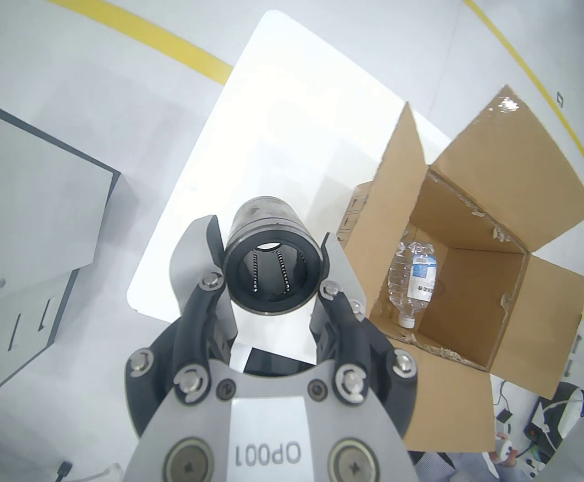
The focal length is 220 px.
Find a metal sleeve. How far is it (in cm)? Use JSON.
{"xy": [269, 228], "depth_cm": 9.6}
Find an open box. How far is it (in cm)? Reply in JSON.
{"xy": [461, 214], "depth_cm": 35.5}
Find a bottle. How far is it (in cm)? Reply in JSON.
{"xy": [413, 279], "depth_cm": 43.0}
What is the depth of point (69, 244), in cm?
62.6
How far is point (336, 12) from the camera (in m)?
1.047
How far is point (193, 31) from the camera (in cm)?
87.3
